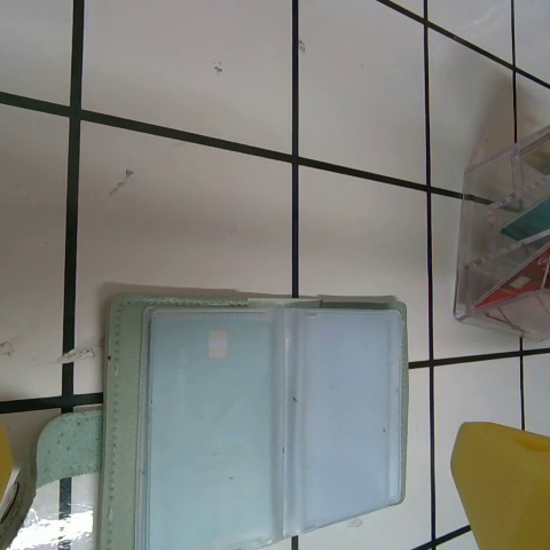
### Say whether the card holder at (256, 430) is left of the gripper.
no

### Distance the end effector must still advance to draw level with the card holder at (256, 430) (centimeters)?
7 centimeters.

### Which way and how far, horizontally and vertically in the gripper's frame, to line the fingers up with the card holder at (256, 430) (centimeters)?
1 centimeter to the right, then 7 centimeters down.

